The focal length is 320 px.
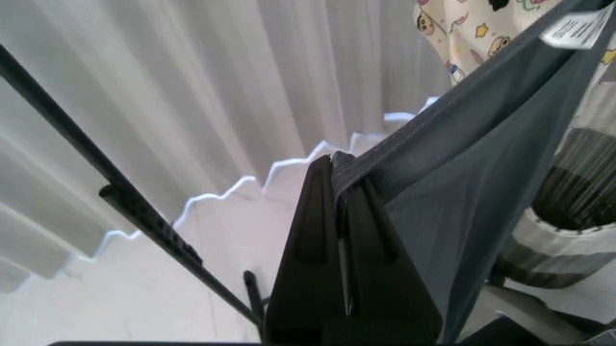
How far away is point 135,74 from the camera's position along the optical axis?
0.94 m

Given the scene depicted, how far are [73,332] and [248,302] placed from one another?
656 millimetres

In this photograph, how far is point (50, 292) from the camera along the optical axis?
1227 mm

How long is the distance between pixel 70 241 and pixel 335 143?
1152mm

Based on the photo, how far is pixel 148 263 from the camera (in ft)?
4.06

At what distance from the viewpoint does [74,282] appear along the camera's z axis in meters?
1.24

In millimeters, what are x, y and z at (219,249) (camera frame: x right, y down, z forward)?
(-338, 296, 1226)

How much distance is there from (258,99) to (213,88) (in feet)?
0.58

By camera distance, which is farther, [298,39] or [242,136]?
[242,136]

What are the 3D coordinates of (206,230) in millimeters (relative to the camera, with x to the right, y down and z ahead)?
(-413, 233, 1293)

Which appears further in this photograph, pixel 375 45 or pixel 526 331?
pixel 375 45

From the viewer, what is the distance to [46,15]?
78.0 centimetres

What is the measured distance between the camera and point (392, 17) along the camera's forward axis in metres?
1.08

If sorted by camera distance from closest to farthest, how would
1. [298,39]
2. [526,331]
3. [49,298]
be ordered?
1. [526,331]
2. [298,39]
3. [49,298]

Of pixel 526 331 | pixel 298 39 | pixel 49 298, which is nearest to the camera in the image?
pixel 526 331

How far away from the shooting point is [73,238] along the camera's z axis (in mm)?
1232

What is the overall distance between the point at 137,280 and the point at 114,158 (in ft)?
1.58

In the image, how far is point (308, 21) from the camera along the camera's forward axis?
100.9 centimetres

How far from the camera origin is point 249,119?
3.957ft

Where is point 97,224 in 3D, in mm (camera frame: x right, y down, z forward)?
(-862, 209, 1282)

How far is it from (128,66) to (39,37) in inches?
8.06

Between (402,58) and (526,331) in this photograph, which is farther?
(402,58)

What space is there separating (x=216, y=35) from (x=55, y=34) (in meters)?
0.41
